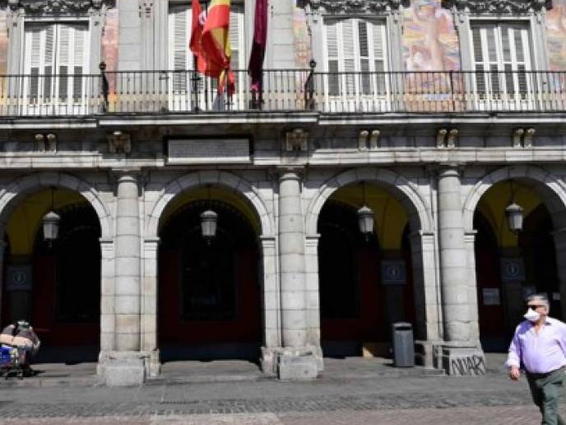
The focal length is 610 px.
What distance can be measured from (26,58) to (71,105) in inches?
66.0

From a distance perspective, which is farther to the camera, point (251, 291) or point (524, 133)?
point (251, 291)

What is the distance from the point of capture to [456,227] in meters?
14.1

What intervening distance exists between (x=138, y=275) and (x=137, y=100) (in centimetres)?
397

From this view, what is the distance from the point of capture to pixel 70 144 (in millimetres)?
13305

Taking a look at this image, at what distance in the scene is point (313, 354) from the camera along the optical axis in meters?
13.3

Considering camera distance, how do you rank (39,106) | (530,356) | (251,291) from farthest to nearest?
(251,291) > (39,106) > (530,356)

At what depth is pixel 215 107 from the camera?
45.7 ft

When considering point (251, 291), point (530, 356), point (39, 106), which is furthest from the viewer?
point (251, 291)

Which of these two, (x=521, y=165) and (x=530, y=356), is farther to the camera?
(x=521, y=165)

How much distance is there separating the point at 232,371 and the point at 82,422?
529 centimetres

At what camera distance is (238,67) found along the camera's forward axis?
47.1ft

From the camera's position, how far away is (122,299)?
13053 mm

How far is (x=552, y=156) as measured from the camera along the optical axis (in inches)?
572

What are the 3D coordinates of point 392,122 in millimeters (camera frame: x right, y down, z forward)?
(2423, -2003, 13741)

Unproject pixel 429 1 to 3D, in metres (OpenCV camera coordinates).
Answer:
(3.58, -5.21, 15.30)

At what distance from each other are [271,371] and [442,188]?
562 centimetres

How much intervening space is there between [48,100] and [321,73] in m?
6.47

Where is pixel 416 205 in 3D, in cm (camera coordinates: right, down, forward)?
(306, -16, 1432)

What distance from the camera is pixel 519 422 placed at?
870cm

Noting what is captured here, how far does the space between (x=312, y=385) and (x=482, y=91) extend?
26.7ft

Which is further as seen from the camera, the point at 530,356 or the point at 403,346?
the point at 403,346

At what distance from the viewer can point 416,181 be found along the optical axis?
1438cm
